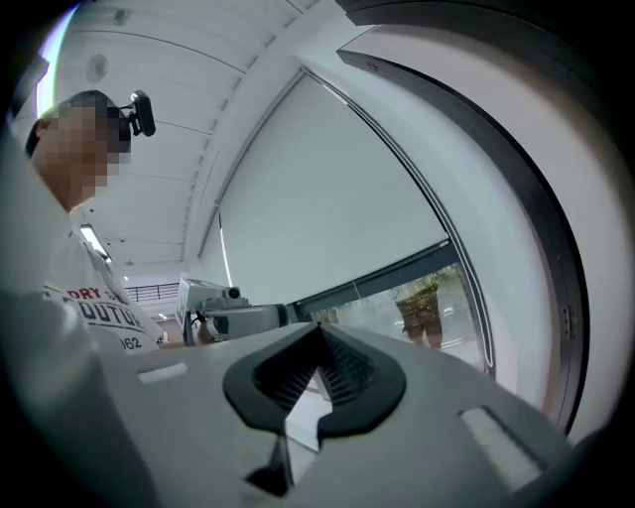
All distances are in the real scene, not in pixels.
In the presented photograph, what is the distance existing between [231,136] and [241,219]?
2.662 ft

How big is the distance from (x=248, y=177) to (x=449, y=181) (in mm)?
1339

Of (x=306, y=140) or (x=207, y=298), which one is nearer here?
(x=207, y=298)

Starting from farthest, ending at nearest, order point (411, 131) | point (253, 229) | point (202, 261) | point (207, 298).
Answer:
point (202, 261)
point (253, 229)
point (411, 131)
point (207, 298)

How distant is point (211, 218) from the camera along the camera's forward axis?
1.831m

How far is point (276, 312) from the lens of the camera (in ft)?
0.452

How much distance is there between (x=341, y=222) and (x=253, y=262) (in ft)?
2.619

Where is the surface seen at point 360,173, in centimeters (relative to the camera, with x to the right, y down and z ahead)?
(16.1, -31.8, 56.3)

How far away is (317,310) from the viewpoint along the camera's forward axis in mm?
783

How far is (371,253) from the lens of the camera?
56.7cm

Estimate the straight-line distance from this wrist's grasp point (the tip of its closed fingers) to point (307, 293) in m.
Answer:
0.695

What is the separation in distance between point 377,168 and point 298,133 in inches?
22.72

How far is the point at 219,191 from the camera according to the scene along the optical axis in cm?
153.0

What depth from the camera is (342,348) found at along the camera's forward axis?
0.075 meters

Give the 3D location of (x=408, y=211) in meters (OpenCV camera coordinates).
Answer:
(0.306, -0.137, 0.476)

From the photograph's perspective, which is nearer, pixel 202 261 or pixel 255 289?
pixel 255 289

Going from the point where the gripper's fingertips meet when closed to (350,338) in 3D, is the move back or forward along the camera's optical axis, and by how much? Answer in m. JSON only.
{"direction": "back", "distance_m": 0.029}

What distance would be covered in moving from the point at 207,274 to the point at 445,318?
2.930m

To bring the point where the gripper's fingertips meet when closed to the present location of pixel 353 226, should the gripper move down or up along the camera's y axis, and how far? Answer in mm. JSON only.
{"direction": "up", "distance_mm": 151}

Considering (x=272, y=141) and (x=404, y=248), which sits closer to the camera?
(x=404, y=248)

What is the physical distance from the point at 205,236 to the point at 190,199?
65.9cm

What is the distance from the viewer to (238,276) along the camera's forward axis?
1.290 meters

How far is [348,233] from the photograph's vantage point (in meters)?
0.616

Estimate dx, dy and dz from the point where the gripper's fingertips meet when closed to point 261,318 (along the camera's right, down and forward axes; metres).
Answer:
(-0.052, 0.015, 0.029)

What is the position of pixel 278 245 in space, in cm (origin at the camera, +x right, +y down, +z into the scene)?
(-26.1, -3.1, 89.1)

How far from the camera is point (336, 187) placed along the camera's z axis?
0.633 m

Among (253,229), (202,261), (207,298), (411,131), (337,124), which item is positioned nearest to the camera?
(207,298)
